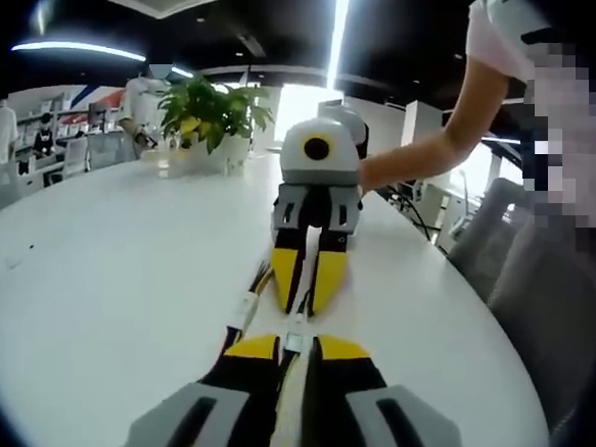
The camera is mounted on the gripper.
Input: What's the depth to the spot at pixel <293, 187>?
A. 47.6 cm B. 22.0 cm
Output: B
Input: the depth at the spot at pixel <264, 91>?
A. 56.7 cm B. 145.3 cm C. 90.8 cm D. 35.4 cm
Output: A
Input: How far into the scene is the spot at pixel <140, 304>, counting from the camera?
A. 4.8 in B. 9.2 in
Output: A
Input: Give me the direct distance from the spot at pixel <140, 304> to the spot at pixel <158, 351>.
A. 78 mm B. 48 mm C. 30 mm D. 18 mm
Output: B
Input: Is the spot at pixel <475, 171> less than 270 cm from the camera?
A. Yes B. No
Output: B
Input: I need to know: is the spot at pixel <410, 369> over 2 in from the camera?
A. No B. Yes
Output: B
